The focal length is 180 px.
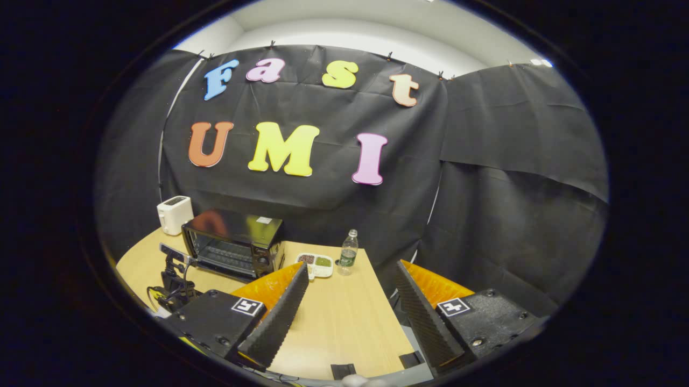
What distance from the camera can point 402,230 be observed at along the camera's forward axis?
0.929 meters

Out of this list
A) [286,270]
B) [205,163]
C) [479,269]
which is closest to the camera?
[286,270]

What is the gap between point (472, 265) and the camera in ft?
1.745

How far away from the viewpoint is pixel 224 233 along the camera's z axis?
0.437m

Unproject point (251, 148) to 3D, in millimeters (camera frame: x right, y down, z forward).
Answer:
(-509, -297, 780)

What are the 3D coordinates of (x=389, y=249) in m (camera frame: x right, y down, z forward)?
(0.243, 0.342, 0.943)

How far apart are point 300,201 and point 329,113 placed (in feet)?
1.789

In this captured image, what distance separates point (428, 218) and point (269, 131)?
1.040 m

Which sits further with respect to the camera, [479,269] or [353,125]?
[353,125]

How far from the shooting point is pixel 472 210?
0.612 meters

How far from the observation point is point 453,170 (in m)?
0.780

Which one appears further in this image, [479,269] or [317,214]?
[317,214]

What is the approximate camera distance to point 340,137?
2.706 ft

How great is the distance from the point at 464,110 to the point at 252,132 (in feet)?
3.870

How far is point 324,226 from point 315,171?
12.68 inches

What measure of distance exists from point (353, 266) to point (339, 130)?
0.735m

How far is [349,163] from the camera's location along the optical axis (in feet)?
2.772

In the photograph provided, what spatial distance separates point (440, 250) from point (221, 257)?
1.001 m

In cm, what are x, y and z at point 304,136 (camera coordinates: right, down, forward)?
(-22.0, -34.8, 80.7)

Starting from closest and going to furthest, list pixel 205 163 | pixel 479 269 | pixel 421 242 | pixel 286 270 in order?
1. pixel 286 270
2. pixel 479 269
3. pixel 205 163
4. pixel 421 242

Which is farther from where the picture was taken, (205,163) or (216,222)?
(205,163)

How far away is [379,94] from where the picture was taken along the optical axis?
31.34 inches

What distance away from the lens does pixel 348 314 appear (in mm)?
409
